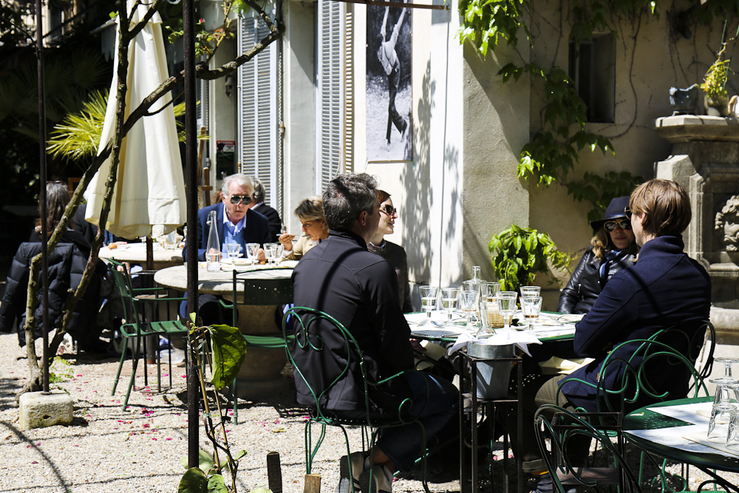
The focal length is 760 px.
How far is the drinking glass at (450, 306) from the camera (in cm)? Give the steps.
Opposite edges: (451, 287), (448, 322)
Actual span ≈ 17.8 cm
Apparent span = √((451 - 448)² + (322 - 287)²) = 35 px
Distance = focal length × actual span / apparent span = 760 × 17.8 / 35 = 386.5 cm
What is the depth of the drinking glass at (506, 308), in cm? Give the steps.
Opposite edges: (507, 291), (506, 330)
Actual span ≈ 18.7 cm
Apparent span = √((507 - 506)² + (330 - 291)²) = 39 px
Distance = focal length × actual span / apparent span = 760 × 18.7 / 39 = 364.4 cm
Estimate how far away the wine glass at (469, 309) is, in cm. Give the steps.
Opposite edges: (466, 290), (466, 330)
Actual span ≈ 19.9 cm
Apparent span = 330 - 290 = 40 px
Distance = focal length × actual span / apparent span = 760 × 19.9 / 40 = 378.1 cm
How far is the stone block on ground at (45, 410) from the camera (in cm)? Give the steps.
Opposite edges: (19, 410), (72, 410)
Actual span ≈ 32.4 cm
Apparent span = 72 - 19 = 53 px
Distance = focal length × actual span / apparent span = 760 × 32.4 / 53 = 464.6 cm
